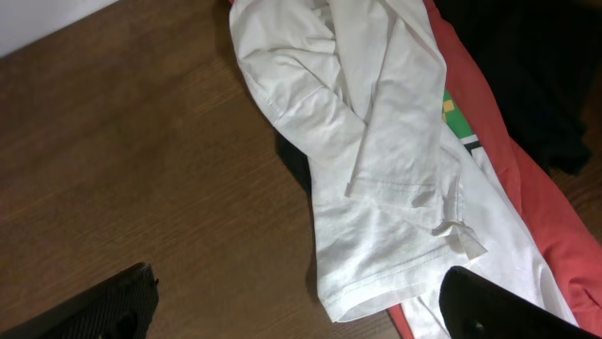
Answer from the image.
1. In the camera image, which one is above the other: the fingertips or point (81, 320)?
The fingertips.
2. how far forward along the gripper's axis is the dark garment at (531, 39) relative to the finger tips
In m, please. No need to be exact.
0.26 m.
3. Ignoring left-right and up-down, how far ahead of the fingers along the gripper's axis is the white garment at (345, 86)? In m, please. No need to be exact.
0.21 m.
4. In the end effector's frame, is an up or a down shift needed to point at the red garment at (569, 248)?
Down.
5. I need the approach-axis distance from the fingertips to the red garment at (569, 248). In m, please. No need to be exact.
0.14 m.
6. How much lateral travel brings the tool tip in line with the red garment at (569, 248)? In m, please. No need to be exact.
Right: 0.24 m.
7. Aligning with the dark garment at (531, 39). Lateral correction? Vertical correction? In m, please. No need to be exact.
Right: 0.23 m, then up: 0.06 m.
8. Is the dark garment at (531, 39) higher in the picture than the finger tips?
Yes.
